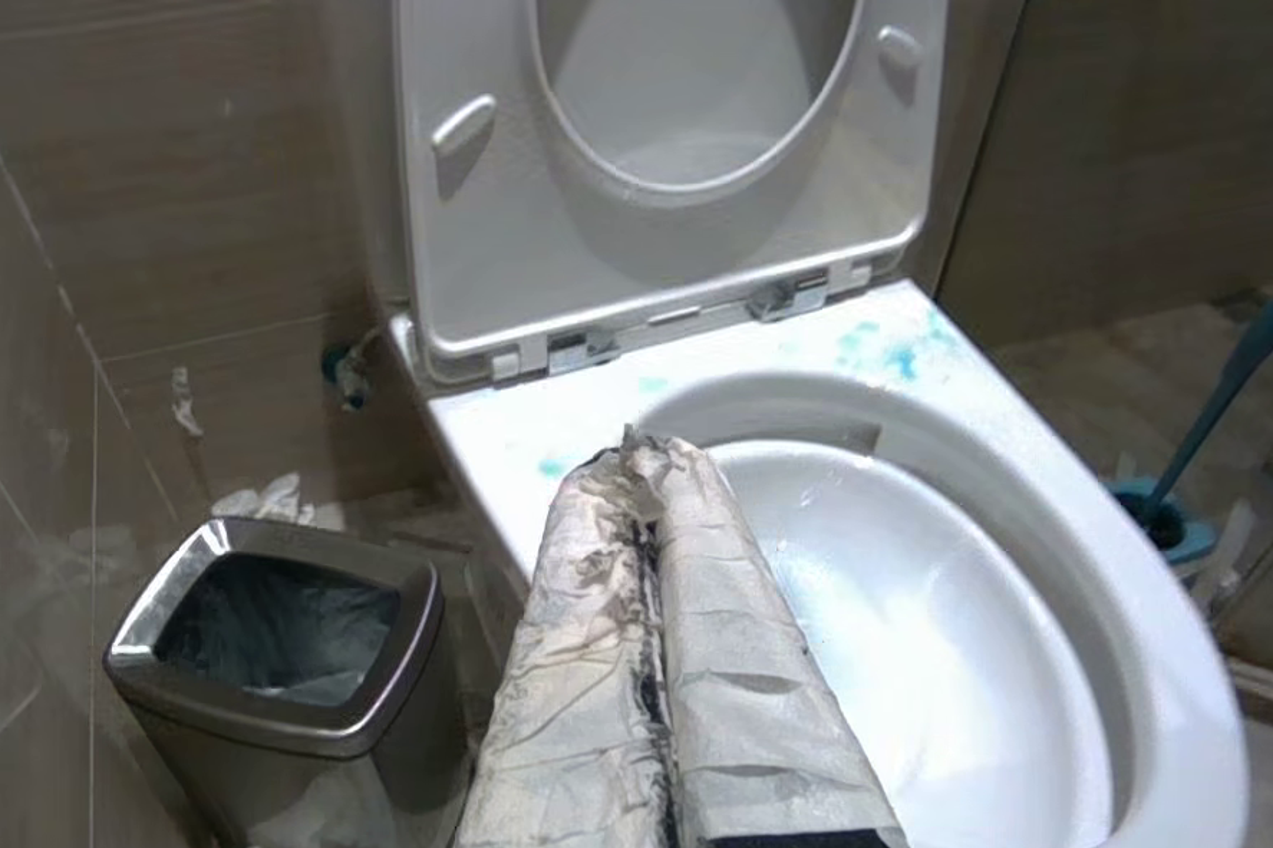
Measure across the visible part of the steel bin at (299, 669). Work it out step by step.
True size: about 27.3 cm
Edge pixels: (254, 846), (335, 533)
Size in the image = sqrt((335 - 254)^2 + (846 - 533)^2) = 323 px
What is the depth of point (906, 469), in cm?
69.6
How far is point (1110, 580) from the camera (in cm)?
54.1
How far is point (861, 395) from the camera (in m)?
0.68
